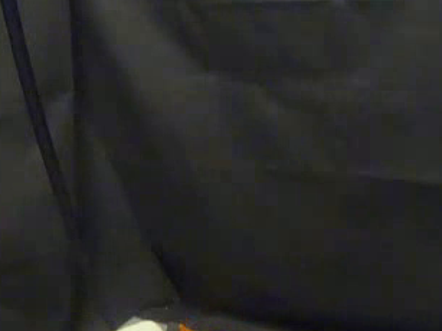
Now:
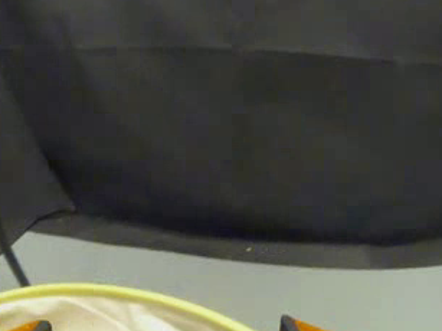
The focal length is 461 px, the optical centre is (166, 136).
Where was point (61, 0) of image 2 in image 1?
[178, 116]
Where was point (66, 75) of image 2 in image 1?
[182, 184]
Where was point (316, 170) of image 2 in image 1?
[409, 278]
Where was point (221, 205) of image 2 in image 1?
[319, 305]
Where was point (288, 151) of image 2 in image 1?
[385, 262]
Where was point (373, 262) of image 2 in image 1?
out of view
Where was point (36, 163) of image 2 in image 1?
[148, 255]
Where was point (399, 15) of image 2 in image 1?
out of view
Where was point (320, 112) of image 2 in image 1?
[417, 228]
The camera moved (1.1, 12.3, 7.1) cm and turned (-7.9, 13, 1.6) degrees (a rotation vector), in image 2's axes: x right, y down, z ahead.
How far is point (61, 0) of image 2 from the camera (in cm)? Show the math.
In image 1: (178, 116)
Lens distortion: too large to triangulate
Estimated depth ≈ 82.8 cm
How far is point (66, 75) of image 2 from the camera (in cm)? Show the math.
In image 1: (182, 184)
Lens distortion: too large to triangulate
Estimated depth ≈ 90.2 cm
